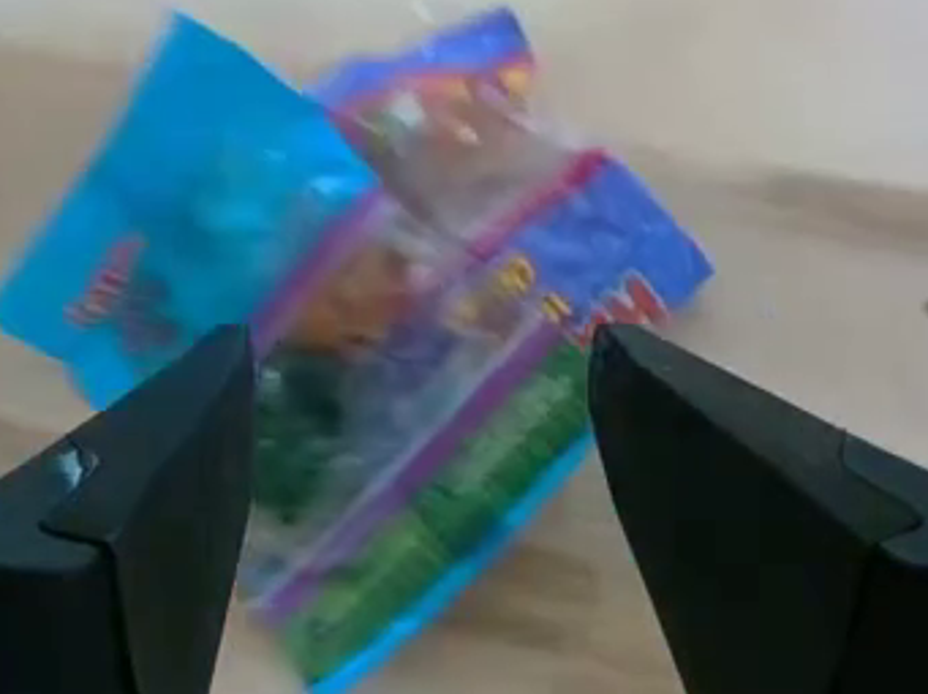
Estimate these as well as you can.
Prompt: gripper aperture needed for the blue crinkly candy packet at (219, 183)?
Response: 0.04 m

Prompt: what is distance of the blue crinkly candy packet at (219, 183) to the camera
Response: 0.15 m

